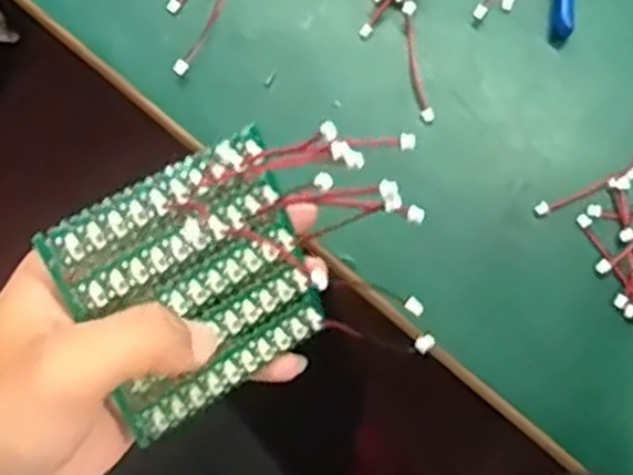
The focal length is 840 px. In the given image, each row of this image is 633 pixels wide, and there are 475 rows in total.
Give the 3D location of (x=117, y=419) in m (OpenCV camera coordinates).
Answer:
(-0.069, 0.063, 0.297)

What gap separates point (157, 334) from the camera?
0.26 metres

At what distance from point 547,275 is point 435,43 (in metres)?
0.10

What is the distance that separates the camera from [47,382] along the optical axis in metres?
0.25

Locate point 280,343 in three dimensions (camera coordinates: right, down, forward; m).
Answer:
(-0.013, 0.040, 0.317)

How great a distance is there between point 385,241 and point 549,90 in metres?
0.09

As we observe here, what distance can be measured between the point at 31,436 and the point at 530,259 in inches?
7.57

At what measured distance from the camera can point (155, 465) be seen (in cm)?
51.6

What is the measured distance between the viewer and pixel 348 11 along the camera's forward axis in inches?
13.87

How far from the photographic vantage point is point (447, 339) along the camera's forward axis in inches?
13.34

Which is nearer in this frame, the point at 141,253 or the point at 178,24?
the point at 141,253

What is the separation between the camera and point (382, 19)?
34.9cm

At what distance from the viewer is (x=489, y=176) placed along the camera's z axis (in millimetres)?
336

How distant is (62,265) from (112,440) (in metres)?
0.07

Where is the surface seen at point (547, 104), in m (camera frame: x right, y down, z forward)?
(0.094, -0.054, 0.340)

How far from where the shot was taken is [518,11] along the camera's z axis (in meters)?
0.35

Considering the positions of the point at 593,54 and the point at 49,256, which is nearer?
the point at 49,256

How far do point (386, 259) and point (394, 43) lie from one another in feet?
0.29

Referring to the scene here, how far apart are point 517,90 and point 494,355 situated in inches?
4.26

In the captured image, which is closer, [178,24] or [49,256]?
[49,256]

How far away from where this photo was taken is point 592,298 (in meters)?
0.33
